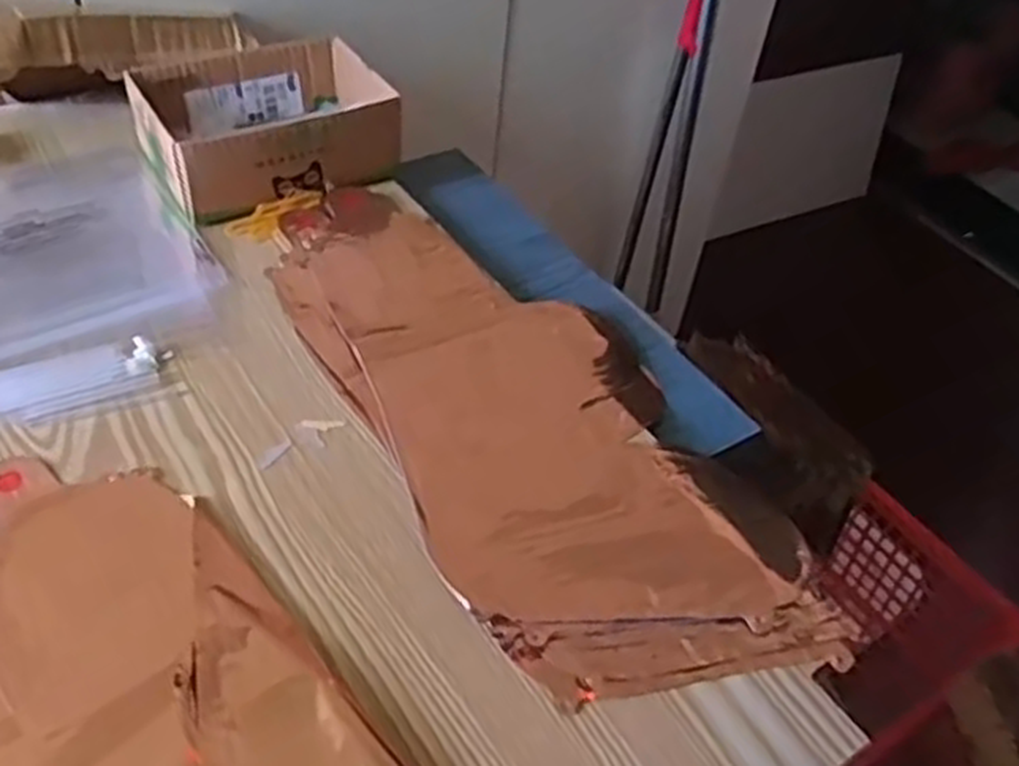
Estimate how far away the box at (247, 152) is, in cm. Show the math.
Endpoints: (143, 150), (401, 104)
Actual span ≈ 21.2 cm
Span in the image = √((401 - 143)² + (150 - 104)²) = 262 px
Focal length ≈ 940 px
Distance = focal length · actual span / span in the image = 940 · 21.2 / 262 = 76.1 cm
